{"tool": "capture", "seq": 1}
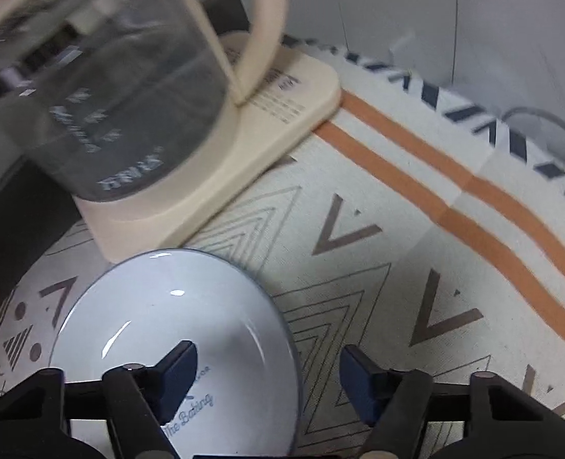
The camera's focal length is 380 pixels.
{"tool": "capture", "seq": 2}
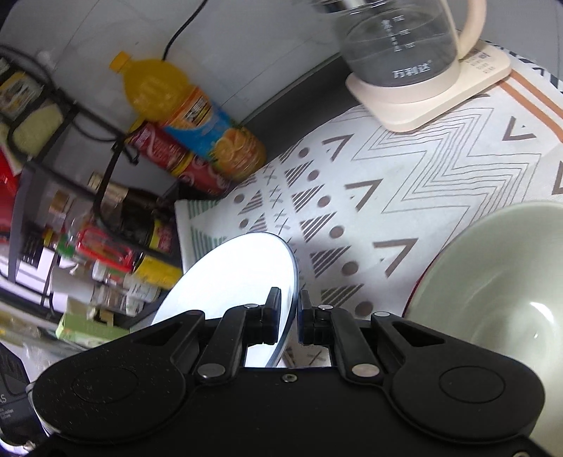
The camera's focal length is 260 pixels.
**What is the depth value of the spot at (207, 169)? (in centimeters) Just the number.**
41

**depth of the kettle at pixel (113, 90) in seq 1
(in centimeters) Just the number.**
17

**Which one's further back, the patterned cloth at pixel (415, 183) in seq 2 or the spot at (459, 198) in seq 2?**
patterned cloth at pixel (415, 183) in seq 2

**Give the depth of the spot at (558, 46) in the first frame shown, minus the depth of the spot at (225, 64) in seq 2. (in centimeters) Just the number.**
23

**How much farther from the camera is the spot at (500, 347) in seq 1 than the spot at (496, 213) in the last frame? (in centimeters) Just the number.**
8

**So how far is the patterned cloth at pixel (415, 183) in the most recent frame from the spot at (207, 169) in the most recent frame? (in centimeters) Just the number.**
31

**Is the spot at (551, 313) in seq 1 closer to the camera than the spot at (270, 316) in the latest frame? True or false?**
false

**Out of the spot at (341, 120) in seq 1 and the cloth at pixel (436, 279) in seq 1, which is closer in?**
cloth at pixel (436, 279) in seq 1

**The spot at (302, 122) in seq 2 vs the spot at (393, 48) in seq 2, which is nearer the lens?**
spot at (393, 48) in seq 2

